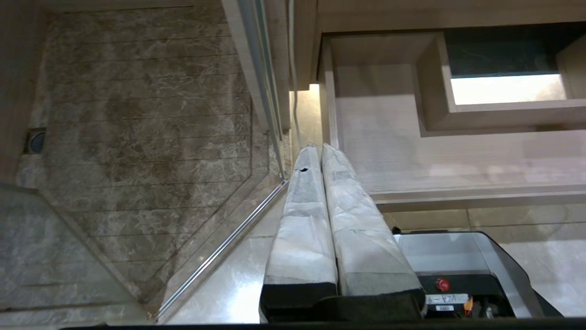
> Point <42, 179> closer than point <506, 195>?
no
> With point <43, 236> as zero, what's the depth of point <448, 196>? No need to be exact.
-36 cm
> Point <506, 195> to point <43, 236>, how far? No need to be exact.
121 cm
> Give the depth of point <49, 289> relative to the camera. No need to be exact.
86 cm
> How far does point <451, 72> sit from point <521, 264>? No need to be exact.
62 cm
